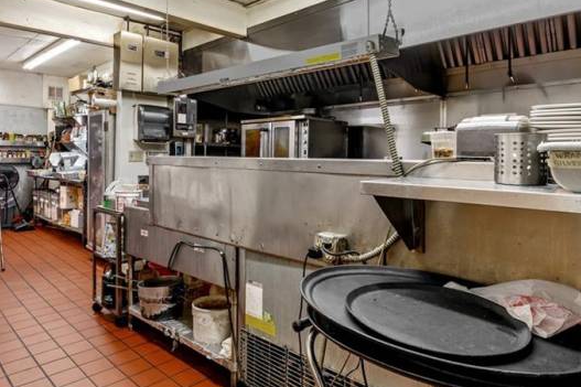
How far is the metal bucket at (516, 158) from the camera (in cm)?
119.0
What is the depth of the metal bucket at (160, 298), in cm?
281.1
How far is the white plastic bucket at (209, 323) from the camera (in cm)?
241.2
